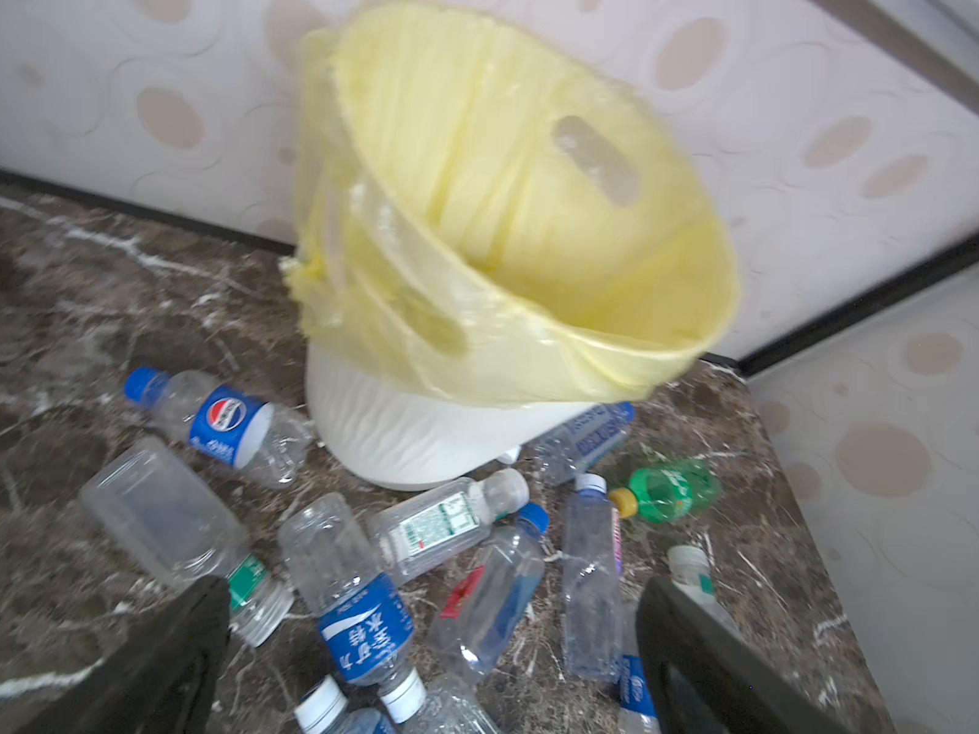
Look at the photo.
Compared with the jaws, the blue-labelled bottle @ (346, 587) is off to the left.
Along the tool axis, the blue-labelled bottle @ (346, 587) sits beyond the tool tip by 148 millimetres.
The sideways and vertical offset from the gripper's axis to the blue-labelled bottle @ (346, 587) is 63 millimetres to the left and 192 millimetres down.
